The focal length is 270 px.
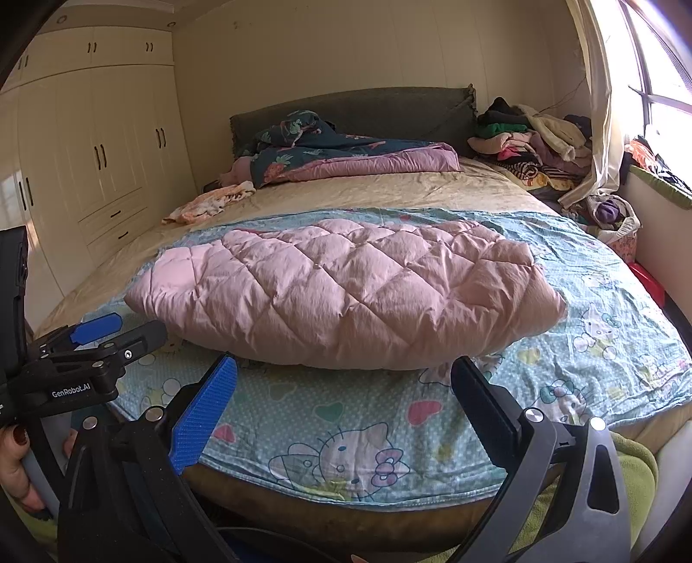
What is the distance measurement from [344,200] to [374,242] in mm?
653

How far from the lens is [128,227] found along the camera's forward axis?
1749 mm

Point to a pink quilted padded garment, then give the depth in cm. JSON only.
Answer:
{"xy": [346, 295], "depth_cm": 27.3}

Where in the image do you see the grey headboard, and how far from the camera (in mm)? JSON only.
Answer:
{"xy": [388, 108], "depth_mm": 1794}

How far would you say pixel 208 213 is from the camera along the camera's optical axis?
1139 mm

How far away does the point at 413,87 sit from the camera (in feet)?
5.819

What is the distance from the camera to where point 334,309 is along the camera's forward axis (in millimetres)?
260

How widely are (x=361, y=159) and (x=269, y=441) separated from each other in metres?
1.420

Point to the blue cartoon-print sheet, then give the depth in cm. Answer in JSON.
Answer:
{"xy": [354, 415], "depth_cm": 25.5}

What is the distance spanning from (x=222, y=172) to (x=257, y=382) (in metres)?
2.841

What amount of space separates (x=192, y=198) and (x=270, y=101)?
140.5 centimetres

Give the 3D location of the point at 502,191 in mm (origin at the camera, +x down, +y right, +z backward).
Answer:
(-377, 643, -894)

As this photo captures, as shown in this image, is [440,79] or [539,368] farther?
[440,79]

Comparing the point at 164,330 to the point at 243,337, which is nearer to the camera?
the point at 164,330

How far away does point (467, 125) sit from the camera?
1.712 metres

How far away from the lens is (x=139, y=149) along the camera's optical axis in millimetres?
1703

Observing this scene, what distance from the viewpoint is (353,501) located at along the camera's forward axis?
188 millimetres

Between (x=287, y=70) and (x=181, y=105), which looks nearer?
(x=287, y=70)

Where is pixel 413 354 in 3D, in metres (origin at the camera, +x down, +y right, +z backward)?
(0.066, 0.066, -0.241)

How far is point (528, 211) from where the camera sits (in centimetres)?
69.4
